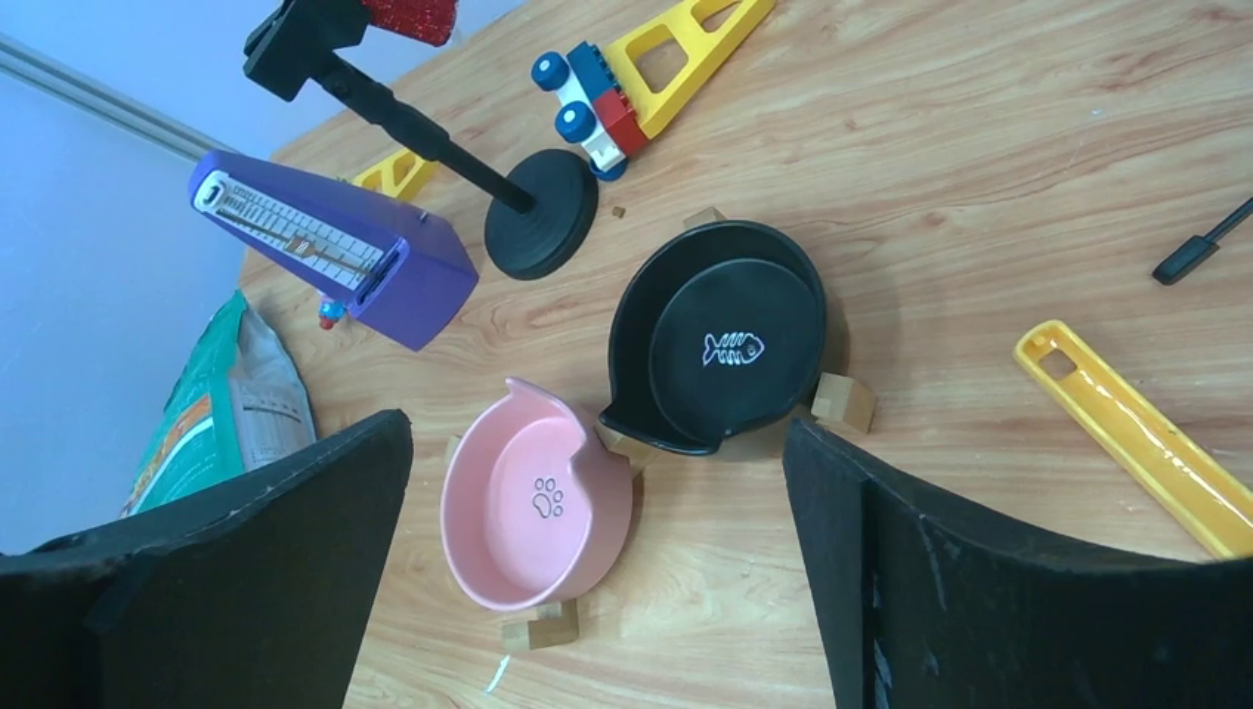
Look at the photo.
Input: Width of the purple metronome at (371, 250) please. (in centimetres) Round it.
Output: Approximately 9 centimetres.
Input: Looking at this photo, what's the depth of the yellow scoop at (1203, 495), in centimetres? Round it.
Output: I'd say 23 centimetres.
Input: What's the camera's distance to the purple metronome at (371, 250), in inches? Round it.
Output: Approximately 19 inches.
